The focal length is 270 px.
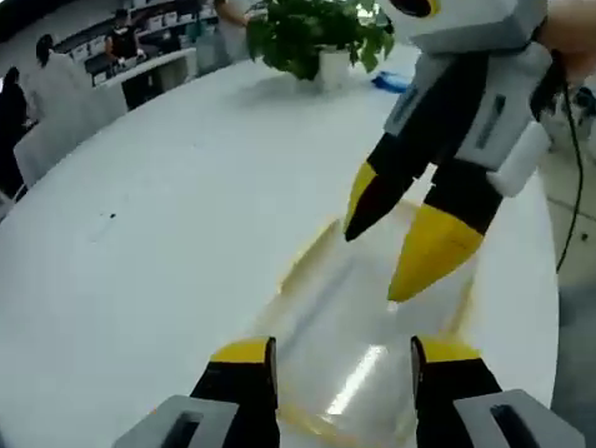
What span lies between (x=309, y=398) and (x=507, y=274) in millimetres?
233

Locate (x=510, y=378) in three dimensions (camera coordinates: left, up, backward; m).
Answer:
(-0.172, -0.138, -0.142)

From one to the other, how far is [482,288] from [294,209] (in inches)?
9.00

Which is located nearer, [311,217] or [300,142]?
[311,217]

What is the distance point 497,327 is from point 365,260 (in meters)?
0.149

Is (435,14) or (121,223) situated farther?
(121,223)

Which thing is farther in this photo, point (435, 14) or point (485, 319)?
point (485, 319)

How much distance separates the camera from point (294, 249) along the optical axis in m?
0.275

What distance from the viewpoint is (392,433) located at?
140 millimetres

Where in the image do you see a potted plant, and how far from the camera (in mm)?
(311,33), 473 mm

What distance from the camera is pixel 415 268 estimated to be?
100 millimetres

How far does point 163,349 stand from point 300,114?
0.489m

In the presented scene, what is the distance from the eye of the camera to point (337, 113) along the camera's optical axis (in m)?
0.517

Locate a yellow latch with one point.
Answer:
(317,249)

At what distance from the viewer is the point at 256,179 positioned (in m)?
0.369

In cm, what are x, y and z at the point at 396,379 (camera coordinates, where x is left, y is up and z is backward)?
(-7.1, -12.2, -17.0)

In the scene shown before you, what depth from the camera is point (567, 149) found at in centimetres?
186.9

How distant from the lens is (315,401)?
6.62 inches

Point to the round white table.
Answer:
[124,252]

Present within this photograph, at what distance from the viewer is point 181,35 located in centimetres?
322.7

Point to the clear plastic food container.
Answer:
(367, 339)
